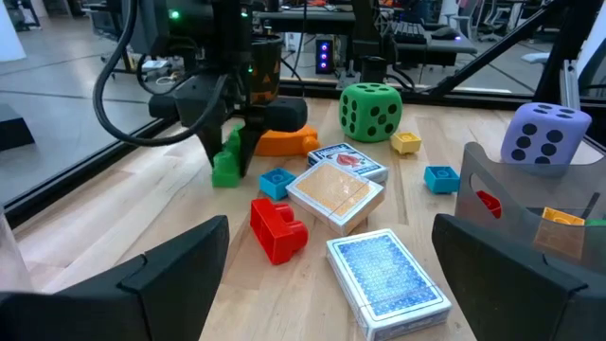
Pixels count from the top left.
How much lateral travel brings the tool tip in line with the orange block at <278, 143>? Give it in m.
0.052 m left
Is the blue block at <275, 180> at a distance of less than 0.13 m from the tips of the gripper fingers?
No
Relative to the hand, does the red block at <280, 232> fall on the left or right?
Left
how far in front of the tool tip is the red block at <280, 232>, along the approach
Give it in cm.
14.7 cm
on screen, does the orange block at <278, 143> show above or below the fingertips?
Above
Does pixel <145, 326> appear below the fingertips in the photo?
Yes
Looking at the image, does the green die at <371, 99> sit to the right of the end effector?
Yes
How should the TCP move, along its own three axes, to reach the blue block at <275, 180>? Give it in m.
0.048 m left; 0.078 m down; 0.246 m forward
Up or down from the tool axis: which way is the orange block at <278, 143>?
Down
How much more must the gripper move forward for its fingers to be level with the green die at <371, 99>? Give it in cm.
38.8 cm
